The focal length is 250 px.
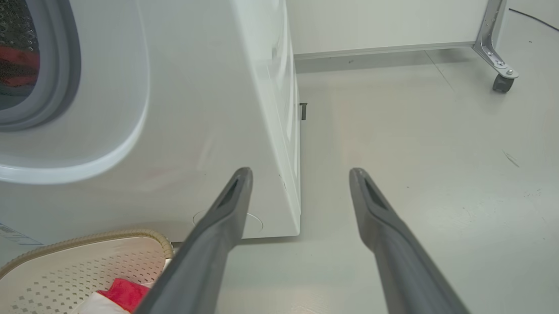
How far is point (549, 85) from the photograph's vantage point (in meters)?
0.61

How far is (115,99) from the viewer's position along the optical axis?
0.25m

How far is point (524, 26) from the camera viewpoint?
0.87m

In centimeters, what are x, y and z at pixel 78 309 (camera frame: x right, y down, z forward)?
(-33.6, 25.5, 39.9)

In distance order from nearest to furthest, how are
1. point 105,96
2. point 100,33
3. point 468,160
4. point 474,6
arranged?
point 100,33 < point 105,96 < point 468,160 < point 474,6

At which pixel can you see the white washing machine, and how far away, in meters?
(194, 97), 0.227 meters

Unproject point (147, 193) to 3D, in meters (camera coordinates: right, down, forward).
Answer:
(-0.175, 0.048, 0.331)

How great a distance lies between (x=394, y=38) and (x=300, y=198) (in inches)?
22.05

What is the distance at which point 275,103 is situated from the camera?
0.30m

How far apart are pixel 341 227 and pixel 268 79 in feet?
0.98

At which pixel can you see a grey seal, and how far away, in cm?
(66, 47), 21.6 cm

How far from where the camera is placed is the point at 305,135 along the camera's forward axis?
25.16 inches

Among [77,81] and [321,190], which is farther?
[321,190]

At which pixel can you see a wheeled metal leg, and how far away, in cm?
[497,67], 61.7 cm

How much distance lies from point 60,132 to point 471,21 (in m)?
0.93

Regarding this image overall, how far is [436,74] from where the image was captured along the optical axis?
0.73m

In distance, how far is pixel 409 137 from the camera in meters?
0.57

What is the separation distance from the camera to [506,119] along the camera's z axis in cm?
55.1

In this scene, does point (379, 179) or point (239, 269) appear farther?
point (379, 179)

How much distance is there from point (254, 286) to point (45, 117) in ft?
1.15
